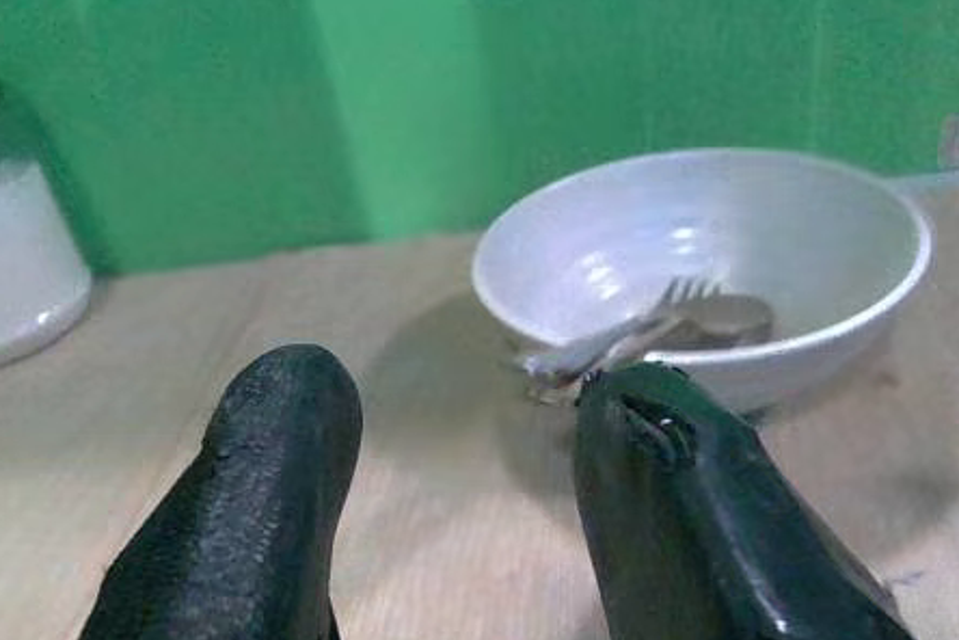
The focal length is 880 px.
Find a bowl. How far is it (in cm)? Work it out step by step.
Position in the image: (709, 256)
Edge pixels: (524, 199), (891, 320)
Span in the image = √((891 - 524)² + (320 - 199)²) = 386 px
Real span ≈ 14.2 cm
Distance from the camera = focal length · real span / span in the image = 880 · 14.2 / 386 = 32.4 cm
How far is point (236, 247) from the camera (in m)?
0.505
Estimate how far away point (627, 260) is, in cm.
36.0
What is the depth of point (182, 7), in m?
0.437
